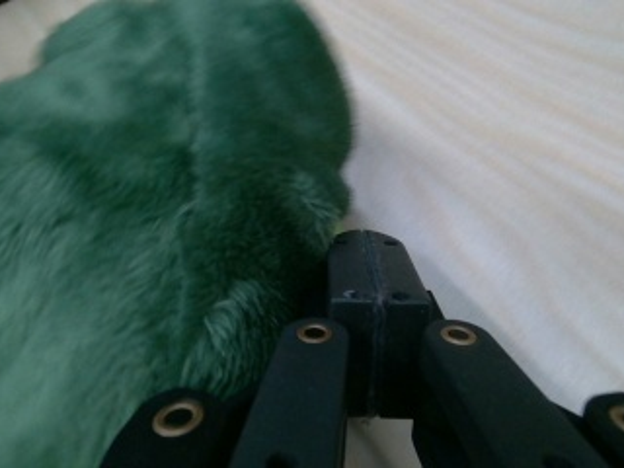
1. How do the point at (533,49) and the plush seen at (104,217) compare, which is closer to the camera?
The plush seen at (104,217) is closest.
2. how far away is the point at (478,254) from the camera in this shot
The depth is 0.129 m.
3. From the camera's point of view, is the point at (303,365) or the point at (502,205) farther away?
the point at (502,205)
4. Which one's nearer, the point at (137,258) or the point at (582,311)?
The point at (137,258).
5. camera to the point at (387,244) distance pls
Somewhere near 0.097 m.
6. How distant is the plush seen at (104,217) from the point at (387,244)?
Looks like 0.059 m.
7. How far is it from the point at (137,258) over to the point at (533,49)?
~0.167 m
